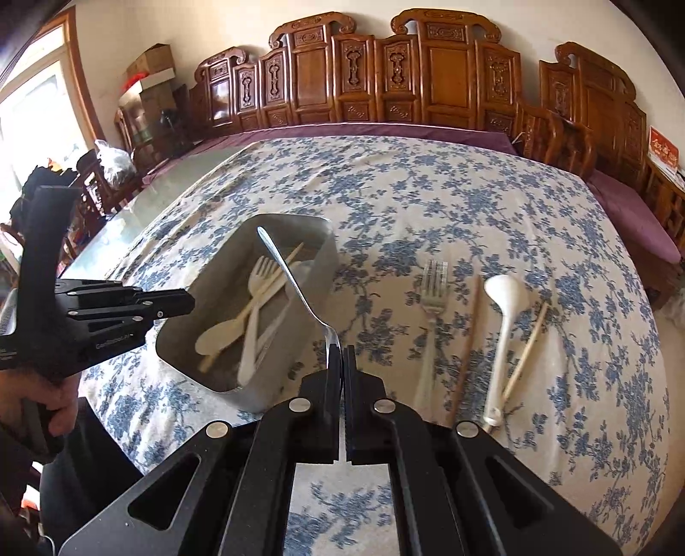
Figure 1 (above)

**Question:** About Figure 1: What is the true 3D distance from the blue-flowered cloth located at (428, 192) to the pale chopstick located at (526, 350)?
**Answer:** 0.293 m

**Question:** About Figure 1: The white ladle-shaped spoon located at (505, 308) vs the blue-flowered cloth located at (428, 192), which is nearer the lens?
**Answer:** the white ladle-shaped spoon

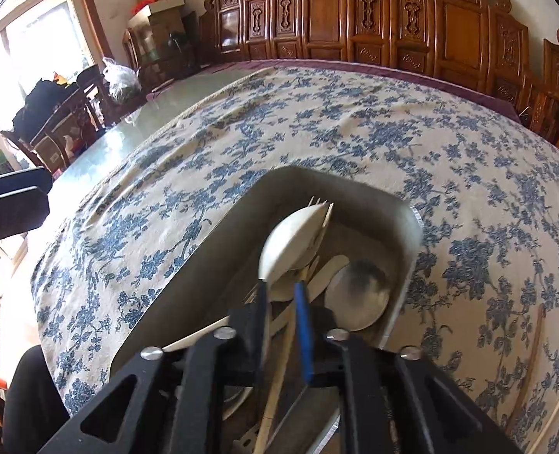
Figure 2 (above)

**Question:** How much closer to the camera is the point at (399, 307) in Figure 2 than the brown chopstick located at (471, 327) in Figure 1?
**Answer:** 0.129 m

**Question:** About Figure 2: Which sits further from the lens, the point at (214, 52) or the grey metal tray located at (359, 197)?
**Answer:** the point at (214, 52)

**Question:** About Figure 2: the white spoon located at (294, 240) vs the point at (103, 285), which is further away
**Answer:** the point at (103, 285)

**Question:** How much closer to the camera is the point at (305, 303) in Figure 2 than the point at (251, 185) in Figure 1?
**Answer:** 0.400 m

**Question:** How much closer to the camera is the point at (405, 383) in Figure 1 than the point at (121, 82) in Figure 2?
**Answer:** 1.022 m

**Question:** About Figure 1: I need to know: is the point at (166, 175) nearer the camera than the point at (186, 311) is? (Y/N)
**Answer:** N

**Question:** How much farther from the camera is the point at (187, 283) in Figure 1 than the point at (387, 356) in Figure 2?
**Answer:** 0.259 m

